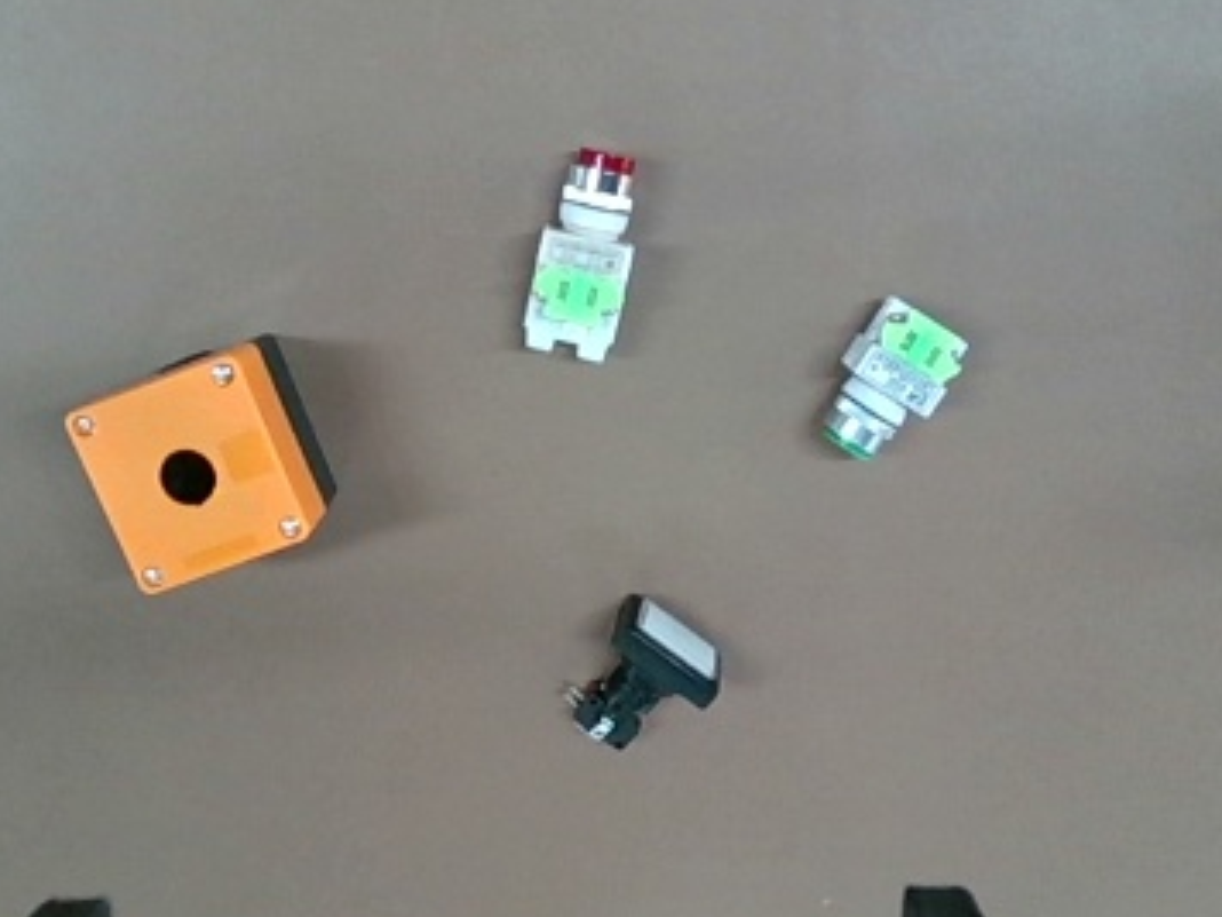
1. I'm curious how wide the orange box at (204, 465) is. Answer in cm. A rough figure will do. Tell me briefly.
To fit around the orange box at (204, 465), the fingers should spread 9 centimetres.
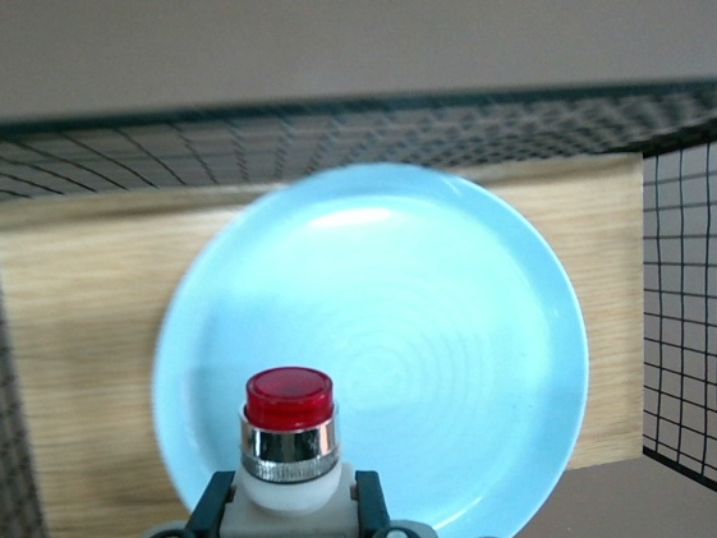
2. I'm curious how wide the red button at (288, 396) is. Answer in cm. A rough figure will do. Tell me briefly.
To fit around the red button at (288, 396), the fingers should spread 2 centimetres.
